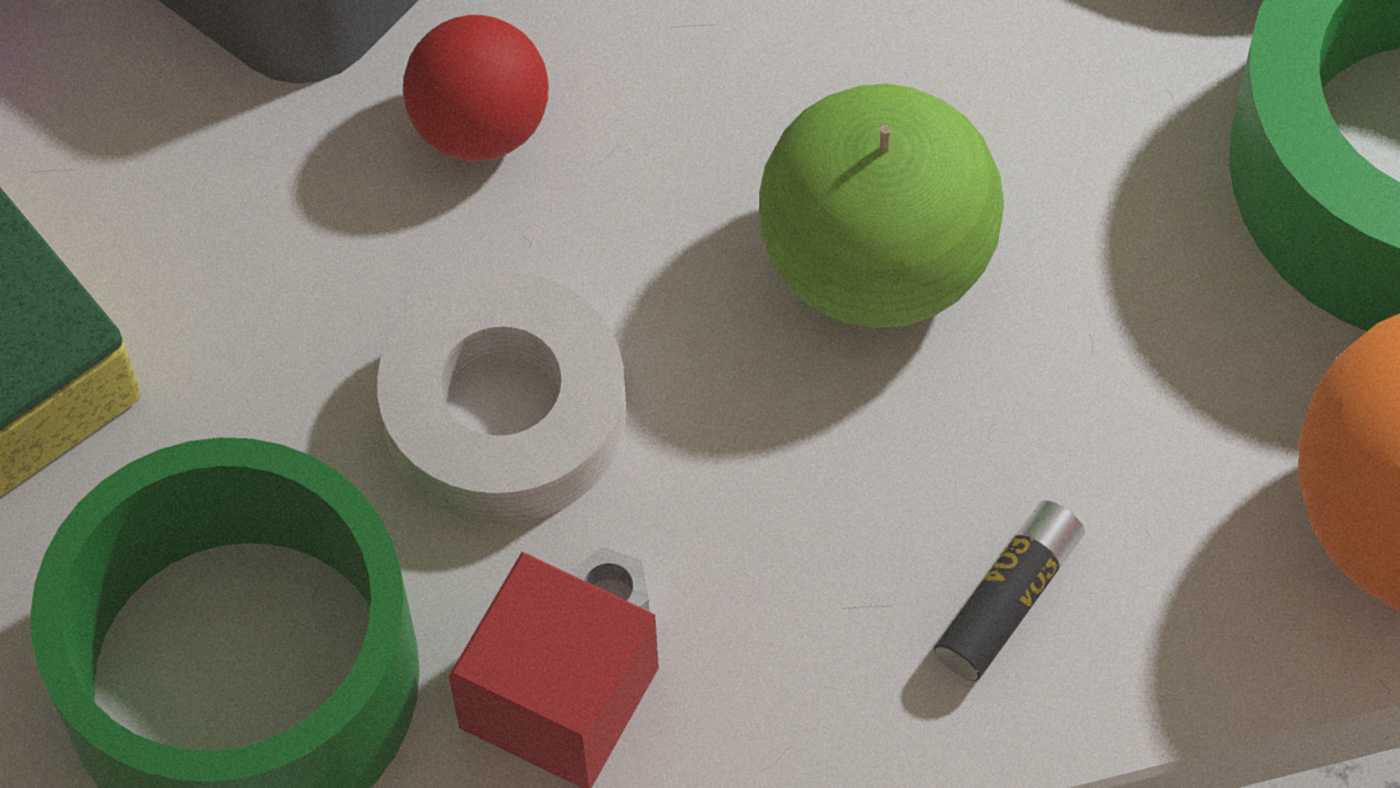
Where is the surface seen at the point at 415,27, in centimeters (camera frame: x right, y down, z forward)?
(-8.0, -10.3, 103.1)

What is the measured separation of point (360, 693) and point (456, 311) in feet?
0.41

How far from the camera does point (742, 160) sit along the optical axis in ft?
3.32

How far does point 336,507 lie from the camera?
2.996 ft

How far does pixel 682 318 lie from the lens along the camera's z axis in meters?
0.99

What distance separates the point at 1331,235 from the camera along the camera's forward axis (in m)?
0.95

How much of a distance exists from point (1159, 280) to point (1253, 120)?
5.4cm

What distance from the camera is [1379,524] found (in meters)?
0.90

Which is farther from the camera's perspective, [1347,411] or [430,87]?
[430,87]

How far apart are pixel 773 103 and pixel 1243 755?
8.88 inches

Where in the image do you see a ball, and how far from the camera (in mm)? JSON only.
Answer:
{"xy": [475, 88], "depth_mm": 979}

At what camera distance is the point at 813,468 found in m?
0.97

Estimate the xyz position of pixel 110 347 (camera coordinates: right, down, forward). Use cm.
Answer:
(-15.2, -1.2, 94.7)

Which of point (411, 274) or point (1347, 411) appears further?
point (411, 274)

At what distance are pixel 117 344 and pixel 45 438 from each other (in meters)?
0.03

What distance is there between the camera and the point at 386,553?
0.91 meters

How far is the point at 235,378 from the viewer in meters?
0.98
